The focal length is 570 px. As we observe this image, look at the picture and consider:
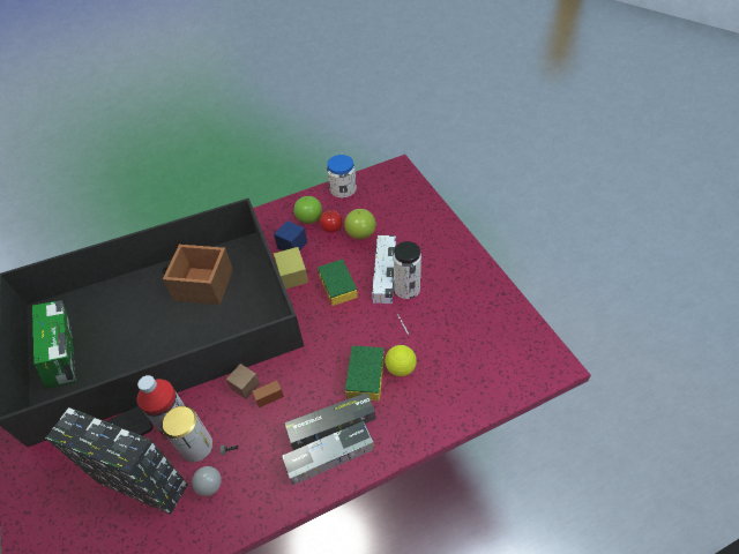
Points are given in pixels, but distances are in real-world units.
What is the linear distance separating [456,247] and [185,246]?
675mm

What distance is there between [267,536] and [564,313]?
4.605 feet

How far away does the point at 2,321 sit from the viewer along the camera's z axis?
1.25 metres

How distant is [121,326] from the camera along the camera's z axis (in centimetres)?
135.9

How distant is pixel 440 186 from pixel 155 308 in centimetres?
149.8

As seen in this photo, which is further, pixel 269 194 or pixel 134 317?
pixel 269 194

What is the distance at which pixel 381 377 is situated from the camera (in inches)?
48.19

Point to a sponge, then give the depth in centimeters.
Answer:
(337, 282), 136.5 centimeters

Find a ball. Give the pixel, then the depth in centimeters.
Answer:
[206, 481], 106.2 centimeters

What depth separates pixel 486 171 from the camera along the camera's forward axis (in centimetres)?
258.4

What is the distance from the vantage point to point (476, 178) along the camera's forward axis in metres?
2.56

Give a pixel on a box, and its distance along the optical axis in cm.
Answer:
(383, 270), 138.0 cm

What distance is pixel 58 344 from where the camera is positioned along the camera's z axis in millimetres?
1217

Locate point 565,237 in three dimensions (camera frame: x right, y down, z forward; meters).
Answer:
(0.788, -0.160, 2.309)

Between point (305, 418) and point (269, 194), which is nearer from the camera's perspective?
point (305, 418)

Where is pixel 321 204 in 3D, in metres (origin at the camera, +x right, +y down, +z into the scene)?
(-0.133, -0.200, 1.591)

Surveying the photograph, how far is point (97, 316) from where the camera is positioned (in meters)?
1.38

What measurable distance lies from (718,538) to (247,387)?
1.36m

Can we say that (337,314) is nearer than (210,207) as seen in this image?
Yes

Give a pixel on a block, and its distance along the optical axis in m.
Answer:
(291, 268), 1.378 m

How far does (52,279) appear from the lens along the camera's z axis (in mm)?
1389
